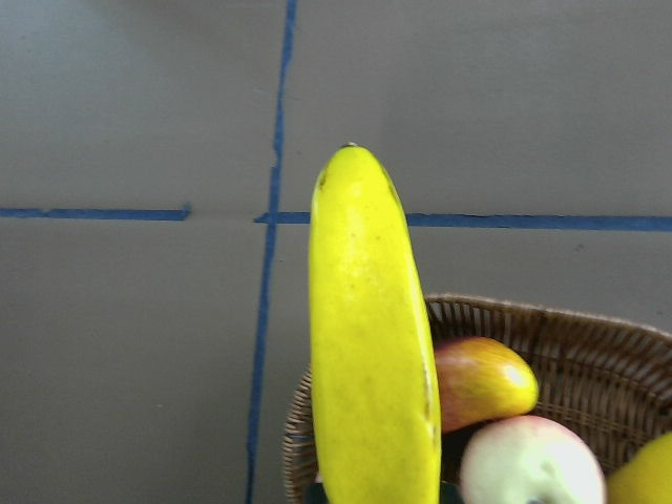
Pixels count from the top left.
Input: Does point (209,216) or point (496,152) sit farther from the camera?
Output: Point (209,216)
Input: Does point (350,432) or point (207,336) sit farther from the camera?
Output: Point (207,336)
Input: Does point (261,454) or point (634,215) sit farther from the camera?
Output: Point (261,454)
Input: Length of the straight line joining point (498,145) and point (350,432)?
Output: 285 mm
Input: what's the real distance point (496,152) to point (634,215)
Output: 106 mm
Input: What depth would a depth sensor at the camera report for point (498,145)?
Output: 374 mm
